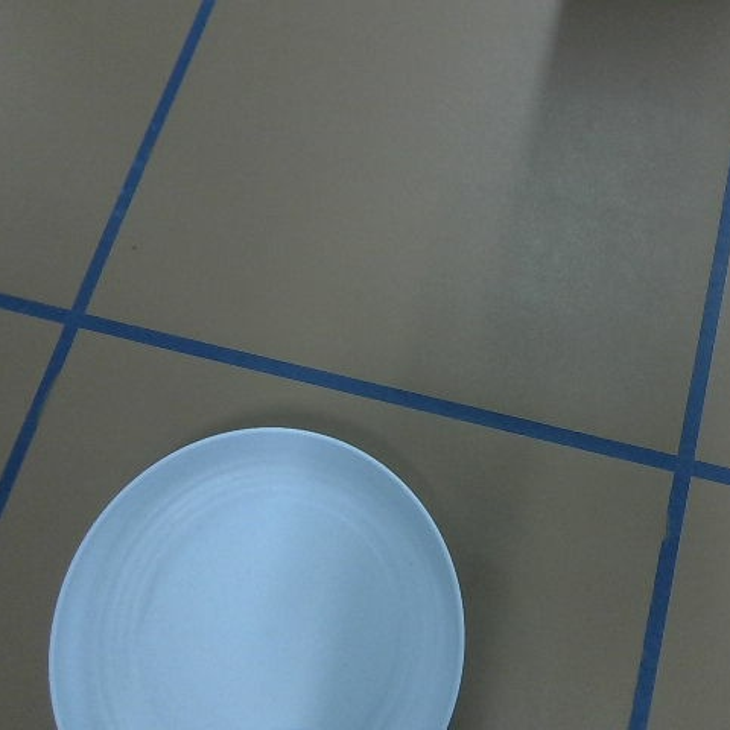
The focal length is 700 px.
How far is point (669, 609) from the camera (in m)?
0.409
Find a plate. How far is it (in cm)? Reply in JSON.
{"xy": [266, 581], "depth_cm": 41.5}
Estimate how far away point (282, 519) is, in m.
0.422
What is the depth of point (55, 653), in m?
0.393
